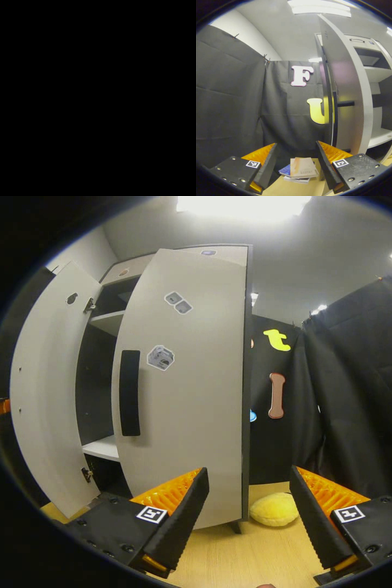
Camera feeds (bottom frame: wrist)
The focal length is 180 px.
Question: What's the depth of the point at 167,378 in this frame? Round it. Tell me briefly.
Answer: Its depth is about 13 in.

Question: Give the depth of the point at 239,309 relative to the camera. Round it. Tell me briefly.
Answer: It's roughly 14 in from the lens.

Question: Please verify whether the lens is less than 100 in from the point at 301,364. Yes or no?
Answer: Yes.

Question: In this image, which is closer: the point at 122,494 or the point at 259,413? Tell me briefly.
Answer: That would be the point at 122,494.

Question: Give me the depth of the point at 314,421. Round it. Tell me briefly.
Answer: 37 in.

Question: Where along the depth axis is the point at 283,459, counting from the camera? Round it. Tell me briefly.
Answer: The depth is 37 in.

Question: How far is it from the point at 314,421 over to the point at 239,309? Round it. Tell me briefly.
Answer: About 39 in.

